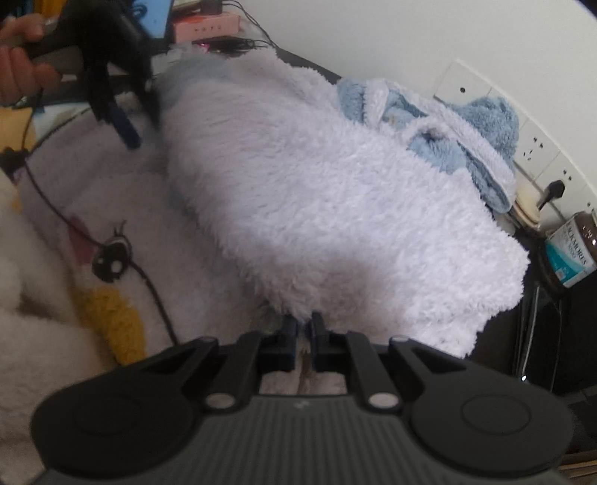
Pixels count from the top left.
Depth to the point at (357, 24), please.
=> Around 42.7 cm.
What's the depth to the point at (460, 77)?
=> Around 37.3 cm.
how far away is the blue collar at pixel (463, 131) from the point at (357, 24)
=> Around 32.7 cm.
